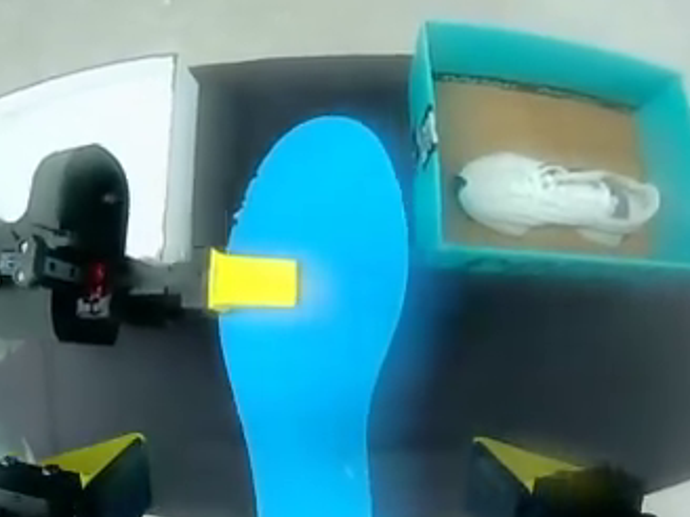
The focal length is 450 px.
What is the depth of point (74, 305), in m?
0.199
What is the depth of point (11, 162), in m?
0.569
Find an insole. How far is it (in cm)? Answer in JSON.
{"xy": [320, 207], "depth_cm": 21.2}
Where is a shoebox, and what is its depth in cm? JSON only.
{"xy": [560, 101], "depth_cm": 57.5}
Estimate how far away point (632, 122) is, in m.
0.561
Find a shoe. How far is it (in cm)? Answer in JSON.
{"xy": [518, 194], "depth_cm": 49.9}
